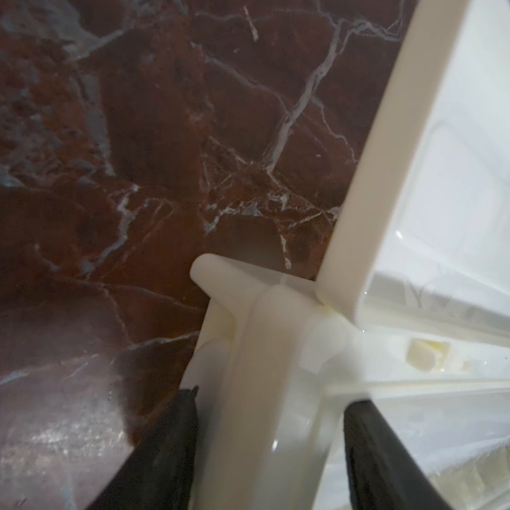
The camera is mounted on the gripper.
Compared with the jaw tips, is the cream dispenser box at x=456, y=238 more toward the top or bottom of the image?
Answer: The cream dispenser box at x=456, y=238 is closer to the top edge than the jaw tips.
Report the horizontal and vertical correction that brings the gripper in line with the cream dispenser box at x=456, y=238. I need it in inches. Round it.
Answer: Right by 3 inches, up by 1 inch.
